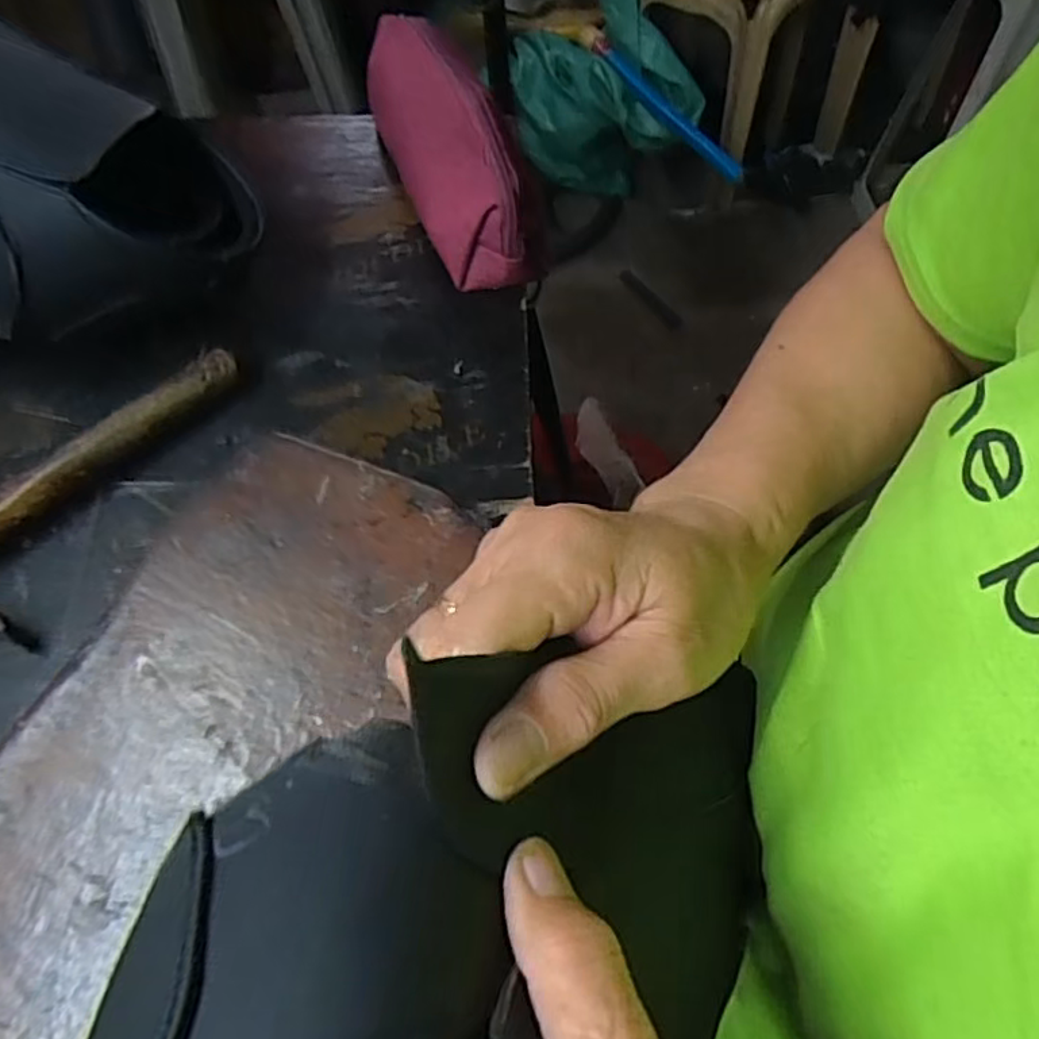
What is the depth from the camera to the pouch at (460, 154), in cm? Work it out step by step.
Edge pixels: (385, 16), (517, 287)
Physical size parallel to the image plane ≈ 18.9 cm
Apparent size = √((517 - 385)² + (287 - 16)²) = 301 px
Focal length ≈ 760 px
Depth = focal length · physical size / apparent size = 760 · 18.9 / 301 = 47.7 cm
